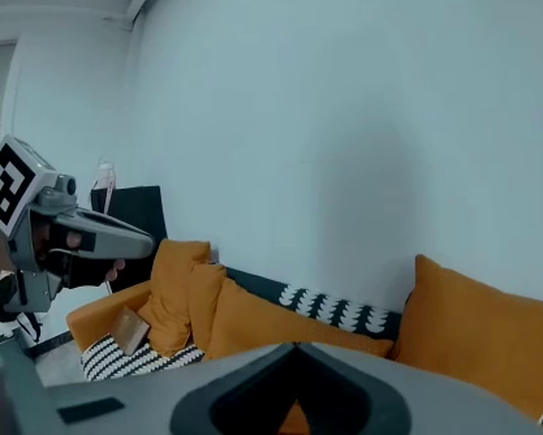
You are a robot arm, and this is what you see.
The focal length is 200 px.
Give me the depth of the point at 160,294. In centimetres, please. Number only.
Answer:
78.5
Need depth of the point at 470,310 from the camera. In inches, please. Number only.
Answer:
7.8
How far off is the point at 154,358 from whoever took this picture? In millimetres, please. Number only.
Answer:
598
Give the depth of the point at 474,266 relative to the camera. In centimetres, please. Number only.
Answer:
26.1
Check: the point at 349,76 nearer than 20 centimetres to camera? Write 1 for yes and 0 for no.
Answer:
0
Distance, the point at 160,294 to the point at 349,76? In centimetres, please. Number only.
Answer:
102.2
